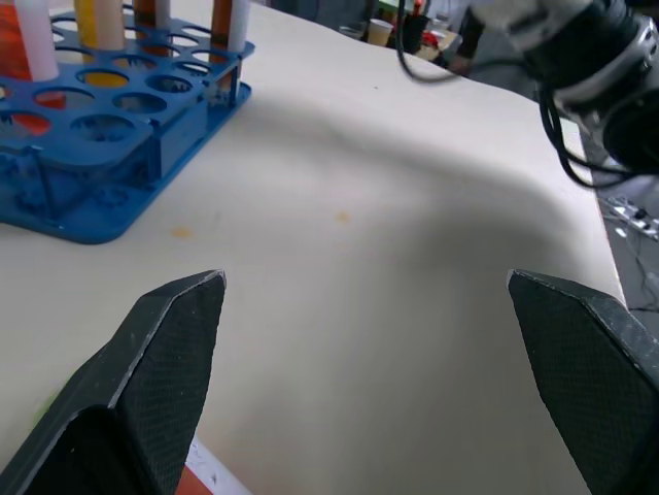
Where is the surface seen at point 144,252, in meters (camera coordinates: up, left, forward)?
(-0.002, 0.092, 0.202)

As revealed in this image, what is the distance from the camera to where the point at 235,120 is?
1.104 ft

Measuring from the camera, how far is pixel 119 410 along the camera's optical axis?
5.6 centimetres

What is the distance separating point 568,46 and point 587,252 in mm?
143

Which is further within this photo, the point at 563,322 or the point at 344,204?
the point at 344,204

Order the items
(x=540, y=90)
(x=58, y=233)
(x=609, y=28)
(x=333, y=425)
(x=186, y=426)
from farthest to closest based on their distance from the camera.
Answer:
(x=540, y=90) → (x=609, y=28) → (x=58, y=233) → (x=333, y=425) → (x=186, y=426)

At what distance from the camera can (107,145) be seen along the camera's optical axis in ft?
0.618

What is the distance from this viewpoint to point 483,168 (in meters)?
0.368

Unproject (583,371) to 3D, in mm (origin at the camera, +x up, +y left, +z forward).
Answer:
(-22, -45, 72)

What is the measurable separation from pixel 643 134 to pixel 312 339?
0.252m

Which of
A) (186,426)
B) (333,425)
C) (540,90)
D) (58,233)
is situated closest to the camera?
(186,426)

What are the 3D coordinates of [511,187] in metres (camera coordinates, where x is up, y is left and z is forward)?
(0.053, -0.158, 0.353)

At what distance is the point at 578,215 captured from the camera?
0.343 metres

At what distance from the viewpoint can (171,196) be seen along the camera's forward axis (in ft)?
0.792

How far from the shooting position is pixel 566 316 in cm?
7.7

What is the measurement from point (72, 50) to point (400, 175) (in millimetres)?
240

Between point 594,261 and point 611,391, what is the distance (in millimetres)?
269

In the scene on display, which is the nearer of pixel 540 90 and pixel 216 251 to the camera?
pixel 216 251

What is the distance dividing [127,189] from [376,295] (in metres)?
0.149

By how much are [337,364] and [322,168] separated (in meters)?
0.169

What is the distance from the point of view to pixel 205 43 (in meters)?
0.324

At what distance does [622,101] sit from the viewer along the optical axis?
263 millimetres
